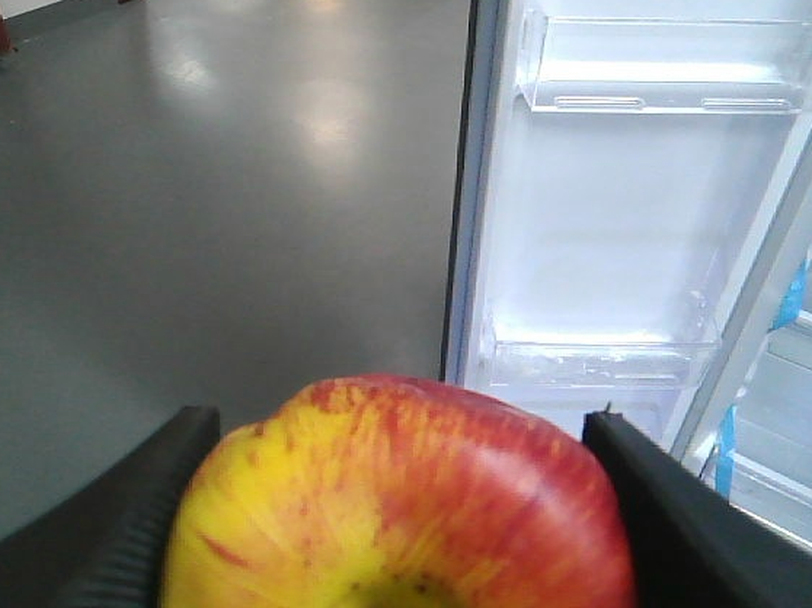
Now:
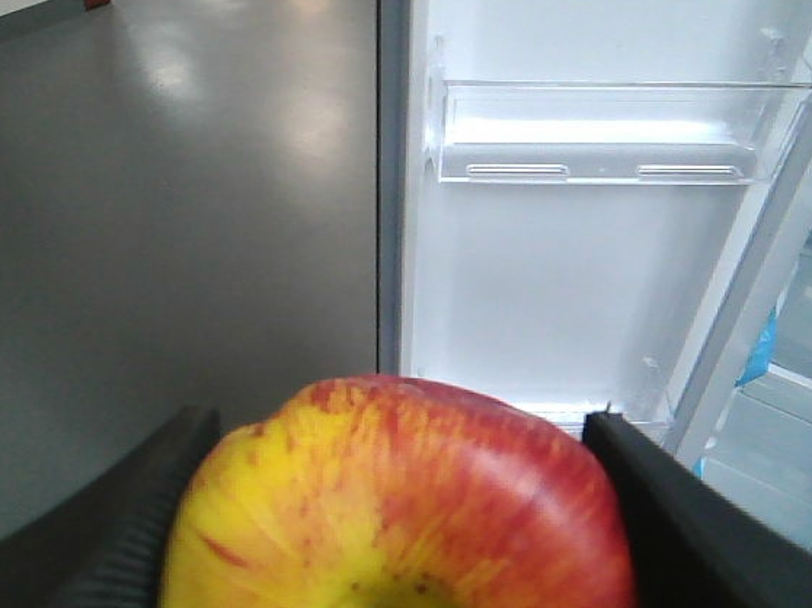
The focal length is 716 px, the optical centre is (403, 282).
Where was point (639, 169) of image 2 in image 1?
[704, 101]
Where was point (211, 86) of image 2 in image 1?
[242, 76]
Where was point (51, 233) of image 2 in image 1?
[97, 212]
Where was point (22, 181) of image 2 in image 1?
[66, 163]
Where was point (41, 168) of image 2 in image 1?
[83, 151]
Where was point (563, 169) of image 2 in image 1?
[639, 101]
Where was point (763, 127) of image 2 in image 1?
[809, 68]
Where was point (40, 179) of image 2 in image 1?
[82, 162]
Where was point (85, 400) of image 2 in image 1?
[138, 364]
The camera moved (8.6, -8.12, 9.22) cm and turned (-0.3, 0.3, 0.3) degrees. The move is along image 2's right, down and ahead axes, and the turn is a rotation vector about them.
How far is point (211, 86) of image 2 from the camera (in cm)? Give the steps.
Same point in image 1: (242, 76)
Lens distortion: small
Corrected for the turn = (242, 76) rotated by (0.3, -0.3, -0.3) degrees = (237, 73)
Parallax in x = 237 - 211 = 26 px
Pixels from centre = 237 - 403 = -166 px
Depth = (focal length · move right - pixels from centre · move ahead) / parallax = (716 · 8.6 - (-166) · 9.22) / 26 = (6157.6 - (-1530.52)) / 26 = 7688.12 / 26 = 295.7 cm
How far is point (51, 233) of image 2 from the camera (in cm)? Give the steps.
Same point in image 1: (97, 212)
Lens distortion: small
Corrected for the turn = (97, 212) rotated by (0.3, -0.3, -0.3) degrees = (92, 210)
Parallax in x = 92 - 51 = 41 px
Pixels from centre = 92 - 403 = -311 px
Depth = (focal length · move right - pixels from centre · move ahead) / parallax = (716 · 8.6 - (-311) · 9.22) / 41 = (6157.6 - (-2867.42)) / 41 = 9025.02 / 41 = 220.1 cm
